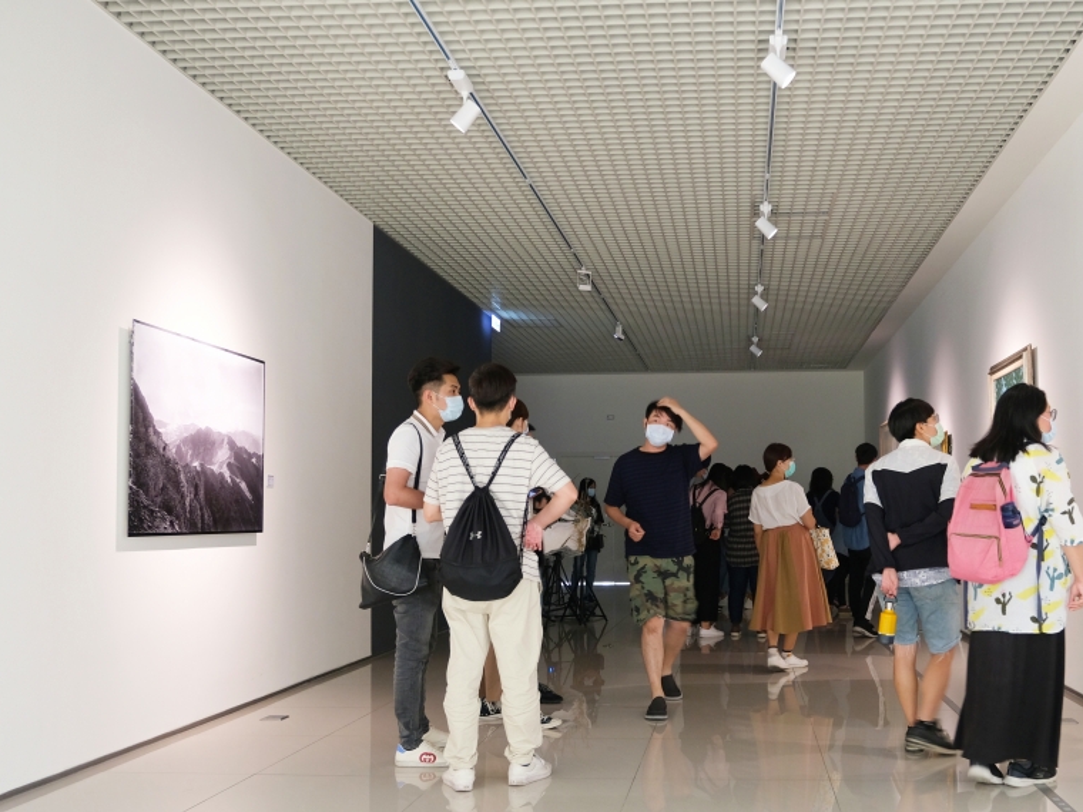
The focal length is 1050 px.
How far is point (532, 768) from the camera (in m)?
4.340
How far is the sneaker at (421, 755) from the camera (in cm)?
468.6
